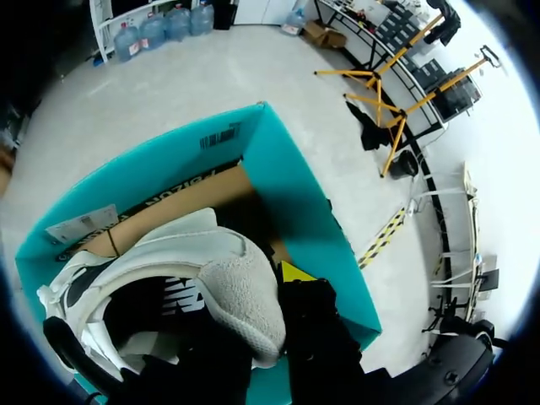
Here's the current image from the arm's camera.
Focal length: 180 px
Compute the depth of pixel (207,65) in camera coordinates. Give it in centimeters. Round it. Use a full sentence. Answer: Pixel (207,65) sits 120 centimeters from the camera.
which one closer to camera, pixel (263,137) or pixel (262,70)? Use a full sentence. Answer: Of pixel (263,137) and pixel (262,70), nearest the camera position is pixel (263,137).
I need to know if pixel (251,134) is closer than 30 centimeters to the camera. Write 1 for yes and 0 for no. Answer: 1
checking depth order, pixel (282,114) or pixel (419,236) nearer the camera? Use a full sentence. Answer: Out of pixel (282,114) and pixel (419,236), closest to the camera is pixel (282,114).
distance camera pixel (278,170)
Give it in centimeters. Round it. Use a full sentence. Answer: The distance from the camera to pixel (278,170) is 18 centimeters.
